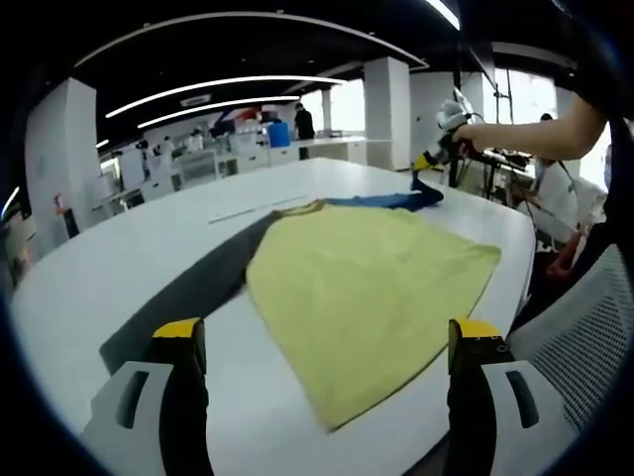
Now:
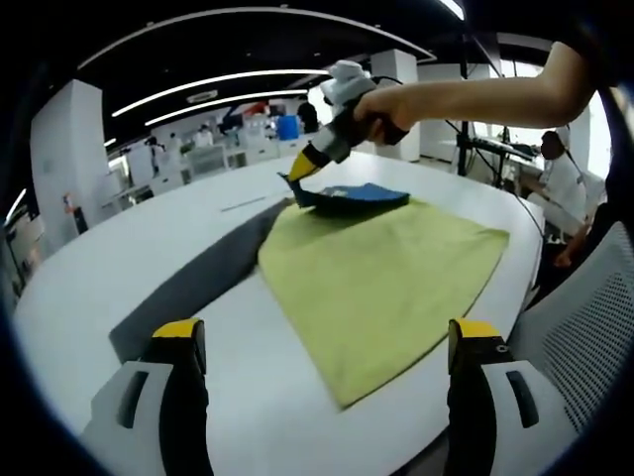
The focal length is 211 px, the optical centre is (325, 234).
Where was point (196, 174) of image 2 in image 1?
[186, 179]
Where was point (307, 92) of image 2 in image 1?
[300, 99]
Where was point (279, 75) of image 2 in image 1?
[273, 81]
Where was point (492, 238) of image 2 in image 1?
[484, 254]
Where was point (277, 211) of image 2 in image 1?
[266, 225]
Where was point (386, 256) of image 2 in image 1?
[376, 273]
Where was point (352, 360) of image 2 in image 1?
[341, 382]
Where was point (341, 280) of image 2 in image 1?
[330, 299]
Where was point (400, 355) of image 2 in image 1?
[389, 377]
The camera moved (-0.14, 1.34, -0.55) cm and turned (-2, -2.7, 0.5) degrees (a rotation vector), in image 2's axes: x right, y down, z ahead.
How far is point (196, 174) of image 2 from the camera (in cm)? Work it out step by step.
In image 1: (186, 179)
Lens distortion: too large to triangulate
Depth ~ 193.7 cm
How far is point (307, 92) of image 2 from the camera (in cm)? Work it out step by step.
In image 1: (300, 99)
Lens distortion: too large to triangulate
Depth ~ 541.0 cm
